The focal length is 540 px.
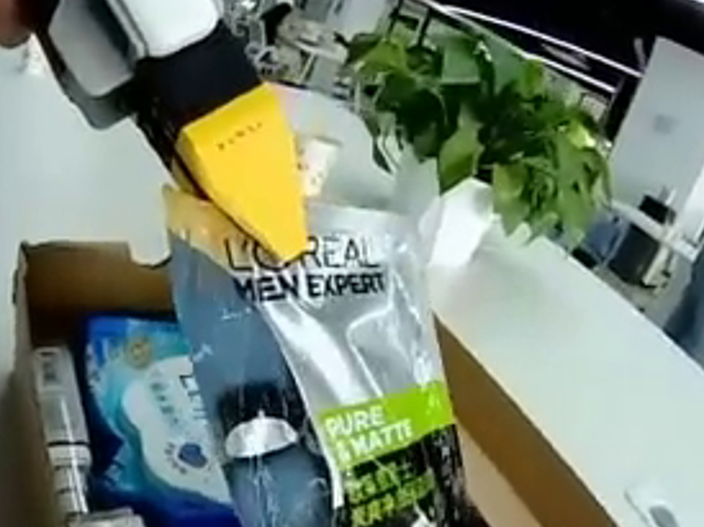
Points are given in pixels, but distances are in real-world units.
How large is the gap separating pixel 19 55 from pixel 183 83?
1.290 m

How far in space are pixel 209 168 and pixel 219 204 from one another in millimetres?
12

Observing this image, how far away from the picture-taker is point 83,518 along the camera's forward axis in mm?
155

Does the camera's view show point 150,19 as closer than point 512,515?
Yes

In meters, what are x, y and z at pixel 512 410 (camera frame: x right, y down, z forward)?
(0.116, 0.100, 0.363)

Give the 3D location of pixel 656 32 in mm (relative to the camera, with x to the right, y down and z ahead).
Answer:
(3292, -2431, 4711)

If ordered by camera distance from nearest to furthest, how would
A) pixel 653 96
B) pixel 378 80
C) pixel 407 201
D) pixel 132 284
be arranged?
pixel 132 284
pixel 378 80
pixel 407 201
pixel 653 96

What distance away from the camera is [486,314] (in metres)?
0.640

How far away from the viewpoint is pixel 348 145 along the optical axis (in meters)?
1.177

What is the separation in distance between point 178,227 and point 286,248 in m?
0.033

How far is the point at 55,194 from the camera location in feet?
1.632

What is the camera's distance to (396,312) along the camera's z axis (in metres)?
0.171

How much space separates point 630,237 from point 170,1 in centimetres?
447.4

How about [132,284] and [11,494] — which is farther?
[132,284]

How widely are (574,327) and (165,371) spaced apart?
2.025 feet

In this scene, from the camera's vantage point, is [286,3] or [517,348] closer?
[517,348]

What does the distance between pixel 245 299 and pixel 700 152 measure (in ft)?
18.508

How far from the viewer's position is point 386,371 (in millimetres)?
163

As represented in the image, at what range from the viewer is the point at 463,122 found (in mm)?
602

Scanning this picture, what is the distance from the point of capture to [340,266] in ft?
0.533

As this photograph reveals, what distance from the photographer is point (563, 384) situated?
562 mm

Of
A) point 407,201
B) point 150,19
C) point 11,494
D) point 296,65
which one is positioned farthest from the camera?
point 296,65

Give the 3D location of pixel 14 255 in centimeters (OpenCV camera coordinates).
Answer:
(-26.8, -1.0, 37.5)
